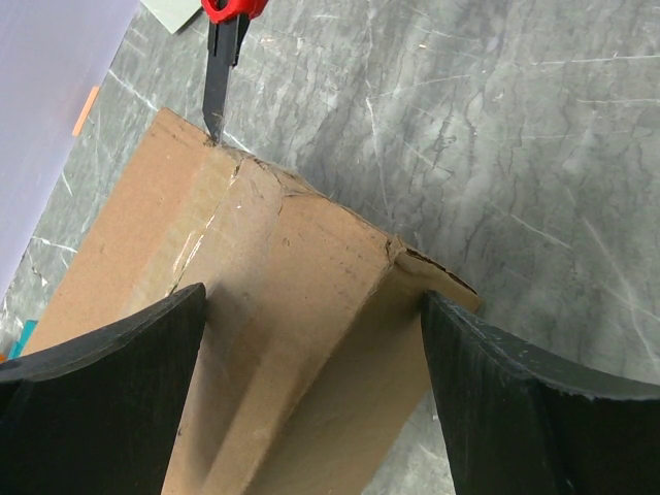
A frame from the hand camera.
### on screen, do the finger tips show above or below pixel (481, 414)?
Above

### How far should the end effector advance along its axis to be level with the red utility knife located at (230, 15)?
108 mm

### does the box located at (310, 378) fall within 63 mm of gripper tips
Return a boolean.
True

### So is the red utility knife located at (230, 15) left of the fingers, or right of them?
Left

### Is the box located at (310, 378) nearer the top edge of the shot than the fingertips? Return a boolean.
False

